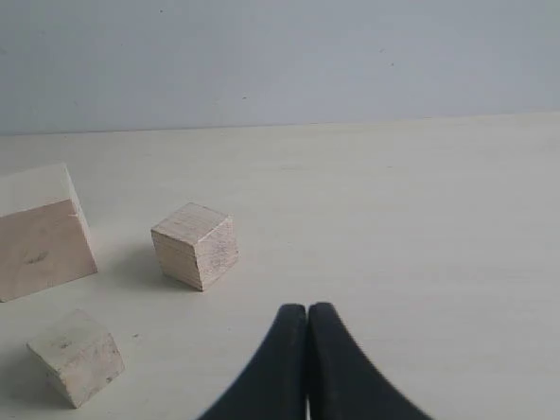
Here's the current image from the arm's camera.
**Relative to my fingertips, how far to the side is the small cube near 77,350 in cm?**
Left 14.5 centimetres

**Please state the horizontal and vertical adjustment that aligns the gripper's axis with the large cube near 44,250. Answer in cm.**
Left 21.7 centimetres, down 9.9 centimetres

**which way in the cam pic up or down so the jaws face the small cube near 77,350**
Down

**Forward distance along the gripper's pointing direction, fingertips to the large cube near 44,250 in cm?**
About 26.5 centimetres

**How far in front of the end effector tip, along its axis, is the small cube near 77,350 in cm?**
About 15.5 centimetres

